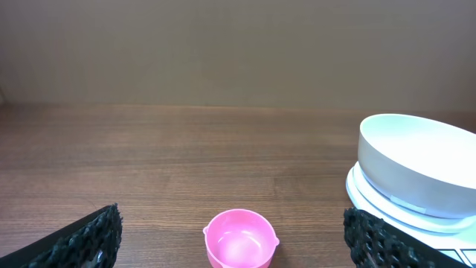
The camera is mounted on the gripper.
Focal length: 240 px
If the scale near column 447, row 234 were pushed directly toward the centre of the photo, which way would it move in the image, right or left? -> Left
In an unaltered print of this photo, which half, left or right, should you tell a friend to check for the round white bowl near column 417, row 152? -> Right
